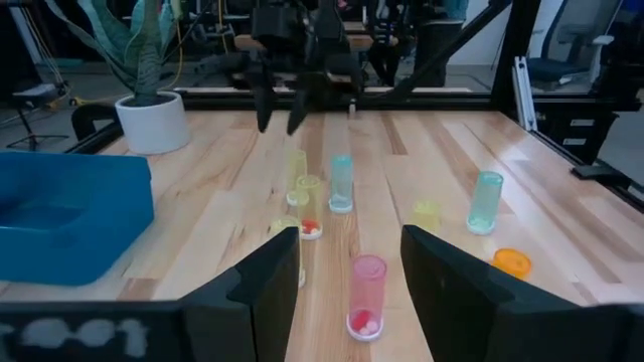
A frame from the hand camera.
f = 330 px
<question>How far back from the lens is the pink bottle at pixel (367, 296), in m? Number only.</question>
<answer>0.213</answer>
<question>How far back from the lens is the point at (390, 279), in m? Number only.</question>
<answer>0.280</answer>
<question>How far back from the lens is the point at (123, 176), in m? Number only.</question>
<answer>0.347</answer>
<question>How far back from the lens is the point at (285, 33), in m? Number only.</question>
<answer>0.363</answer>
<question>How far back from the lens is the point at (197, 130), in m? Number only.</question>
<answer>0.591</answer>
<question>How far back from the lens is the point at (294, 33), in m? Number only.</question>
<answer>0.371</answer>
